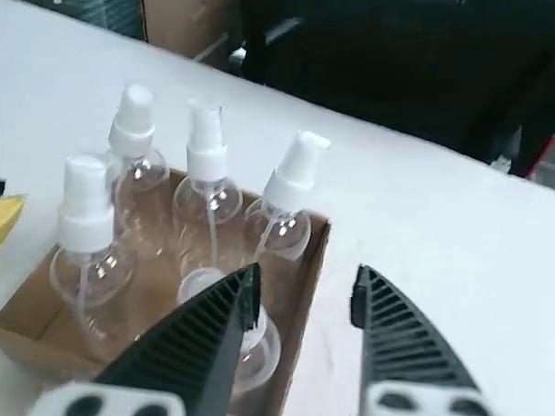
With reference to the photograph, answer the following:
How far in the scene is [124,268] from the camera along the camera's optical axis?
0.673 feet

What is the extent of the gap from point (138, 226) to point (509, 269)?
0.304m

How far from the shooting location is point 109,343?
0.803 feet

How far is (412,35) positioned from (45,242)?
41.7 cm

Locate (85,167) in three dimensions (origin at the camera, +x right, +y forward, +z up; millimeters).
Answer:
(-76, 165, 16)

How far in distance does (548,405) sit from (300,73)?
469mm

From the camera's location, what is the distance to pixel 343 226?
13.94 inches

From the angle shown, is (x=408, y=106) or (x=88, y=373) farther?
(x=408, y=106)

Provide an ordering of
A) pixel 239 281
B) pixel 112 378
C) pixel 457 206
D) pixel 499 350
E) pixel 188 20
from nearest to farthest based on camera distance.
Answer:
pixel 112 378 → pixel 239 281 → pixel 499 350 → pixel 457 206 → pixel 188 20

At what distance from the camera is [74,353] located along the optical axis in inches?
10.22

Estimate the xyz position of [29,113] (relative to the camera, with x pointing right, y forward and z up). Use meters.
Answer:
(-0.231, 0.390, 0.089)

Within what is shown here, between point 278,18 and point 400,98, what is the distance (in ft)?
0.629

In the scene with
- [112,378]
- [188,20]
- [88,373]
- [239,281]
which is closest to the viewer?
[112,378]

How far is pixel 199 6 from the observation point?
3.895 ft

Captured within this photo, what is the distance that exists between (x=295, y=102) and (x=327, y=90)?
0.437 feet

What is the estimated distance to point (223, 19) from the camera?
134.4 cm

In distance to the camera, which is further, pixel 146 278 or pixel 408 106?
pixel 408 106

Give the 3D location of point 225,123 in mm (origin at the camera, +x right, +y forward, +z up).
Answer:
(-53, 418, 85)

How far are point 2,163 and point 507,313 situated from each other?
42.7 centimetres

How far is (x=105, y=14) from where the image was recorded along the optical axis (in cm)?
98.7

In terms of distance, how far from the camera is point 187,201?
24.4 centimetres

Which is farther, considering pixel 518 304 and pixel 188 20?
pixel 188 20

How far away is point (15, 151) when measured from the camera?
357mm
